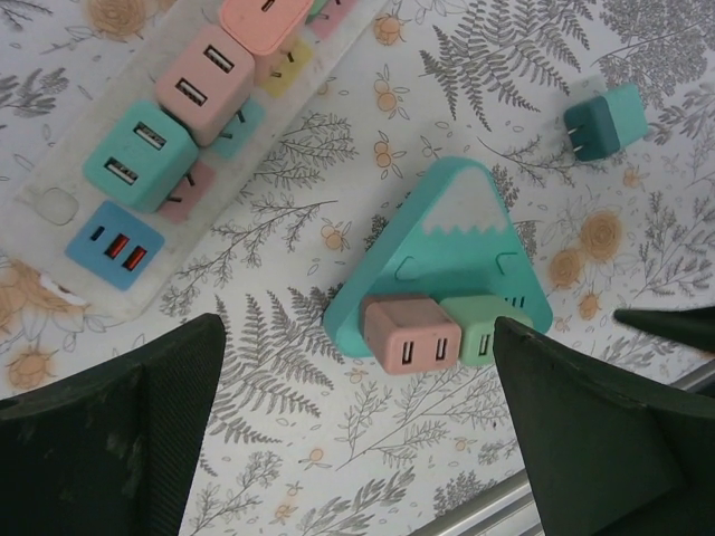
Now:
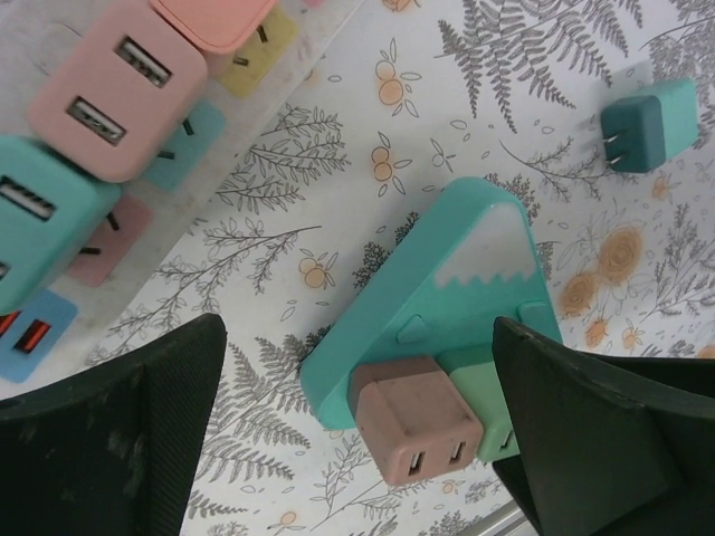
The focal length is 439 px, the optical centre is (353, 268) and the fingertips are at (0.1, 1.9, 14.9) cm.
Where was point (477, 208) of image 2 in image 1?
[451, 172]
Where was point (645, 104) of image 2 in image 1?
[594, 102]
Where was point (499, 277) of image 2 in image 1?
[476, 228]
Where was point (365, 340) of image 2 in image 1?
[370, 279]
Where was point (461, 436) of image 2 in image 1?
[443, 332]
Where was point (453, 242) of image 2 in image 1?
[434, 199]
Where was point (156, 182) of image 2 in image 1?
[220, 152]
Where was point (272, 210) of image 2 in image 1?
[299, 187]
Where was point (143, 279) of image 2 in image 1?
[208, 224]
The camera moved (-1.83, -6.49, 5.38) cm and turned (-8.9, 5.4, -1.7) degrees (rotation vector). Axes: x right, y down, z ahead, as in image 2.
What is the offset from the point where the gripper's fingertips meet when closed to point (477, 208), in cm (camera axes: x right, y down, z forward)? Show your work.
Same point in image 1: (451, 172)
Lens distortion: small
Corrected for the turn = (451, 172) rotated by (8.9, -5.4, 1.7) degrees = (416, 102)
Disparity in y = 102 - 208 = -106 px
Pixels from centre = 102 - 268 = -166 px
Depth = (focal length * move down - pixels from centre * move ahead) / disparity = (439 * (-6.49) - (-166) * 5.38) / (-106) = (-2849.11 - (-893.08)) / (-106) = -1956.03 / (-106) = 18.5 cm
Right of the camera = (x - centre x) * depth / focal length = (477 - 353) * 18.5 / 439 = 5.2 cm
Down from the camera = (y - centre y) * depth / focal length = (208 - 268) * 18.5 / 439 = -2.5 cm
From the fingertips = (right, down, depth) - fingertips = (5.2, -2.5, 18.5) - (0.1, 1.9, 14.9) = (5.1, -4.4, 3.6) cm
Would the fingertips close on that exact spot? no
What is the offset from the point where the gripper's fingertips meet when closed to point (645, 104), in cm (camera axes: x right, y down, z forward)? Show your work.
Same point in image 1: (594, 102)
Lens distortion: small
Corrected for the turn = (594, 102) rotated by (8.9, -5.4, 1.7) degrees = (563, 36)
Disparity in x = 563 - 645 = -82 px
Pixels from centre = 563 - 353 = 210 px
Depth = (focal length * move right - pixels from centre * move ahead) / disparity = (439 * (-1.83) - 210 * 5.38) / (-82) = (-803.37 - 1129.8) / (-82) = -1933.17 / (-82) = 23.6 cm
Right of the camera ~ 15.9 cm
Down from the camera ~ -8.9 cm
From the fingertips = (right, down, depth) - fingertips = (15.9, -8.9, 23.6) - (0.1, 1.9, 14.9) = (15.8, -10.8, 8.7) cm
Would the fingertips close on that exact spot? no
